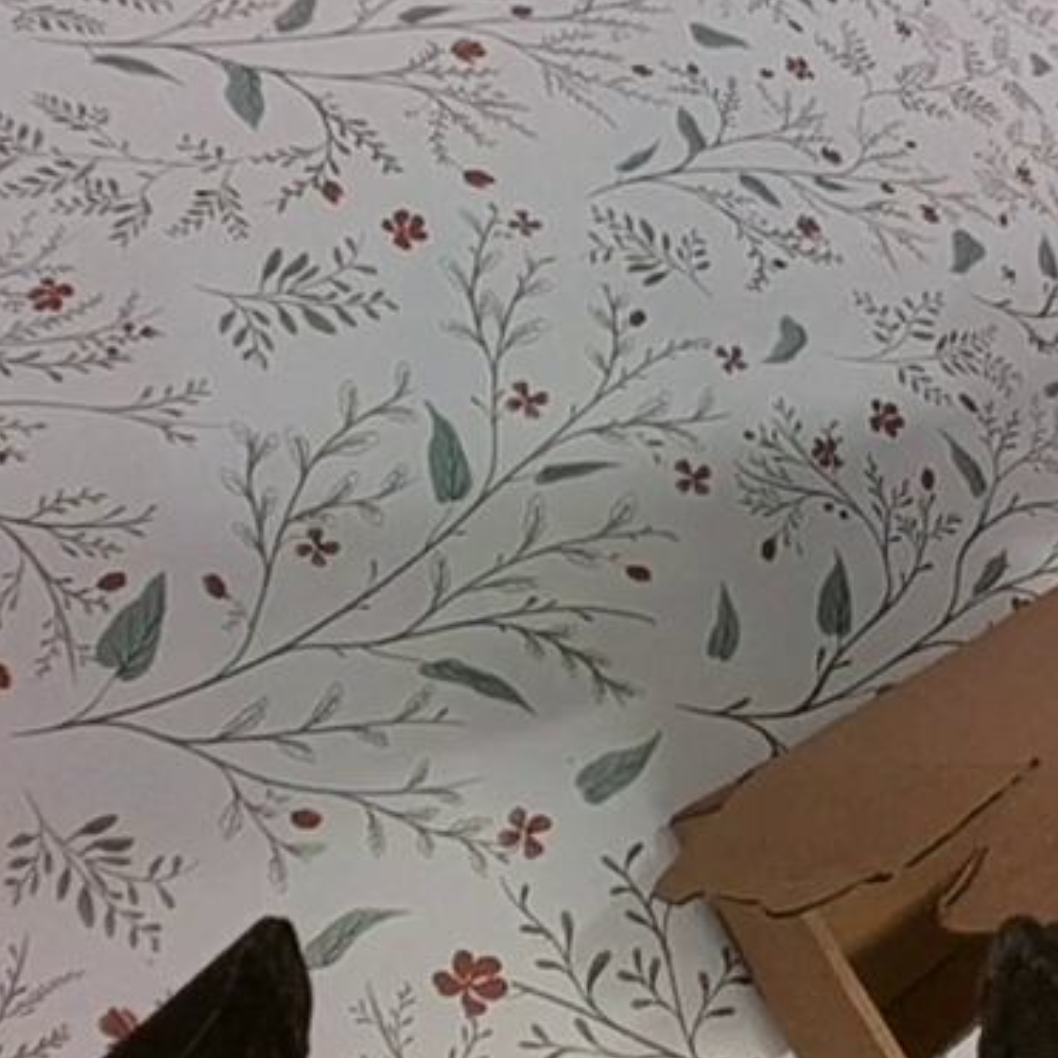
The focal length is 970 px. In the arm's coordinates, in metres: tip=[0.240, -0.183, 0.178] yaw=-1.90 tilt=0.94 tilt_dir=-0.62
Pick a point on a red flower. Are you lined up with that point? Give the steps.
Red flower: at (472, 977)
Going straight down, the gripper lands at: (415, 935)
Gap right in the picture ≈ 0.016 m
Gap up in the picture ≈ -0.012 m
Picture right, in the arm's axes = (cos(yaw), sin(yaw)) = (cos(-1.90), sin(-1.90)) = (-0.323, -0.946)
Picture up, in the arm's axes = (-sin(yaw), cos(yaw)) = (0.946, -0.323)
Move = gap right × picture right + gap up × picture up = 0.016 × (-0.323, -0.946) + (-0.012) × (0.946, -0.323) = (-0.017, -0.011) m
Goal = tip + move = (0.240, -0.183) + (-0.017, -0.011) = (0.223, -0.194) m
Length of the move = √((-0.017)² + (-0.011)²) = 0.02025 m
Lined up (within 0.02 m)? 0.02025 ≥ 0.02, so no
